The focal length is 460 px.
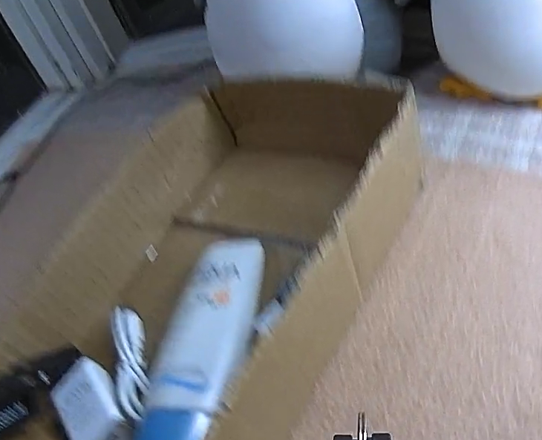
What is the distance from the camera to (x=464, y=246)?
0.23 m

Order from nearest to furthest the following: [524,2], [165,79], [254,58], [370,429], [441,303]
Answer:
[370,429] < [441,303] < [524,2] < [254,58] < [165,79]

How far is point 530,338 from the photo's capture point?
18.4cm

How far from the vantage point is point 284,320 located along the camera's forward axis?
0.17 metres

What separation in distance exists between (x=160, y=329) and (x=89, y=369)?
5.1 centimetres

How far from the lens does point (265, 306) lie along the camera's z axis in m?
0.24

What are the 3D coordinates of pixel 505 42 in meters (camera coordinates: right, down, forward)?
(0.149, -0.130, 0.269)

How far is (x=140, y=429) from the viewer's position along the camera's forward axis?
0.18m

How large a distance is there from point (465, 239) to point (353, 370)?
9.7cm

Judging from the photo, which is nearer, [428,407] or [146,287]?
[428,407]

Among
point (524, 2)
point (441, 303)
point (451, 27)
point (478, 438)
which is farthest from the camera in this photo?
point (451, 27)

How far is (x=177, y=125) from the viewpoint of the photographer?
1.061 feet

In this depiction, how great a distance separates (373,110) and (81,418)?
236mm

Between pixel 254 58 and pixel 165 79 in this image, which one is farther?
pixel 165 79

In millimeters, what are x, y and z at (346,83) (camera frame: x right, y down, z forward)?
(42, -83, 266)

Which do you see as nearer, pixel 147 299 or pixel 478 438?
pixel 478 438

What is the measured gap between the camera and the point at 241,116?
0.34 m

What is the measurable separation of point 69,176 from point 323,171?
307mm

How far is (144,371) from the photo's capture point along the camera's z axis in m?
0.24

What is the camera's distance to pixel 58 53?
63.1 cm

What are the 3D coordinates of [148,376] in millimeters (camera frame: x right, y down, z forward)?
(-71, 83, 240)

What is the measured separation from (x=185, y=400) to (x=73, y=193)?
0.33m

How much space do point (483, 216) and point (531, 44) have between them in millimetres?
133
